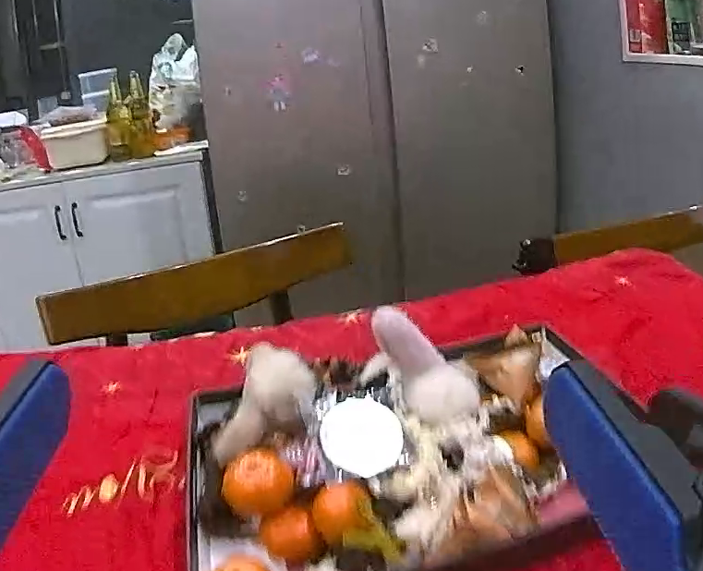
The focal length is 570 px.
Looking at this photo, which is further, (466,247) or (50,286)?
(50,286)

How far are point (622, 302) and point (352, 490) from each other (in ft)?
1.356

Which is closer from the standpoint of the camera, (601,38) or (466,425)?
(466,425)

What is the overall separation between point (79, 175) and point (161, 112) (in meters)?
0.342

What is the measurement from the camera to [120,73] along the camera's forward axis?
182.1cm

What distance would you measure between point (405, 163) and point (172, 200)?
0.755 m

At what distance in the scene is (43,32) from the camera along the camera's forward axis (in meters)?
1.765

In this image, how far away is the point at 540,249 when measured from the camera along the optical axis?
30.87 inches

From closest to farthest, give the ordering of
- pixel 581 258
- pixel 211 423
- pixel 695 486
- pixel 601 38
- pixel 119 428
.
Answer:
pixel 695 486 < pixel 211 423 < pixel 119 428 < pixel 581 258 < pixel 601 38

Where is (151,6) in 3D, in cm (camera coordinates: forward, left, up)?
(180.7, 73.8, 101.7)

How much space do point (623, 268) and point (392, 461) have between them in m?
0.466

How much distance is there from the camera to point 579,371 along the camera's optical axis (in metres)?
0.107

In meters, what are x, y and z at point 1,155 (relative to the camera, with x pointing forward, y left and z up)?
(1.647, 1.208, 0.413)

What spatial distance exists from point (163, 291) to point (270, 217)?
0.554 metres

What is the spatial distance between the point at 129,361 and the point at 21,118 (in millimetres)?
1652

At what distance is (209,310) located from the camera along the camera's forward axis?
0.871 m

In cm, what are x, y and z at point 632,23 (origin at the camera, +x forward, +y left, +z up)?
(108.6, -66.3, 57.1)

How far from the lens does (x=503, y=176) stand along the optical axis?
142.4cm

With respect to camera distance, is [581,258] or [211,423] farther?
[581,258]

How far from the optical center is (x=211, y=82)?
46.77 inches

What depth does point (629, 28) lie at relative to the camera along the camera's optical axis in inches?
43.21

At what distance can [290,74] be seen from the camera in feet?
4.002

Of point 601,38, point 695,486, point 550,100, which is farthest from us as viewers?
point 550,100
